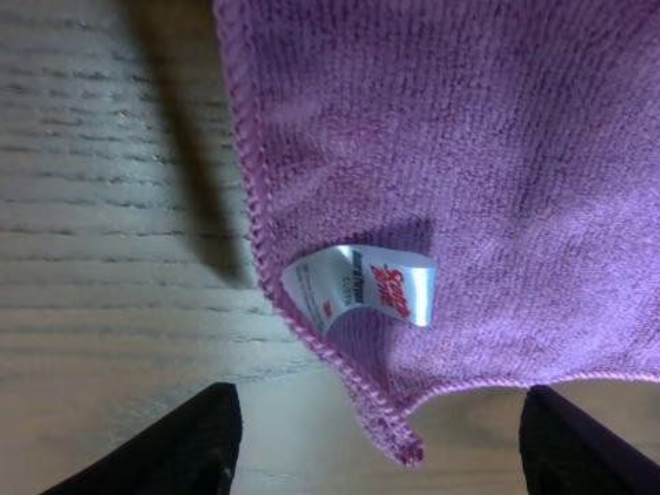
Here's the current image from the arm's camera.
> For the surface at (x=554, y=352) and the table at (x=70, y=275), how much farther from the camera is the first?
2.5 centimetres.
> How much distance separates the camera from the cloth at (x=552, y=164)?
9.1 centimetres.
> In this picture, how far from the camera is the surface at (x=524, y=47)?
7.7 centimetres.
